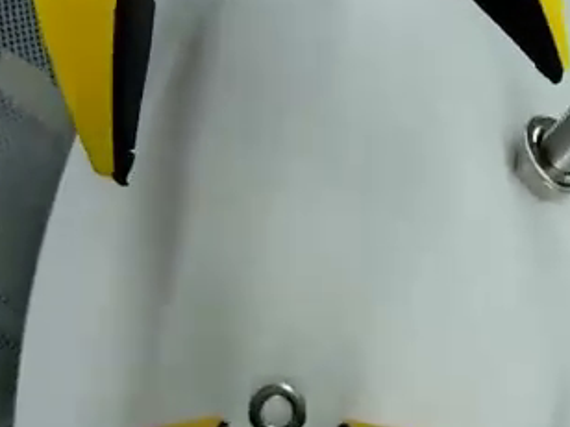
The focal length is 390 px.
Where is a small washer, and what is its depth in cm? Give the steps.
Pixel: (276, 409)
Opposite edges: (248, 411), (306, 411)
Apparent size = 306 - 248 = 58 px
Actual size ≈ 1.9 cm
Depth = focal length · actual size / apparent size = 390 · 1.9 / 58 = 12.8 cm
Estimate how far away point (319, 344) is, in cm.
13.1
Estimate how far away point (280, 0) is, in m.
0.183
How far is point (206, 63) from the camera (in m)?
0.171
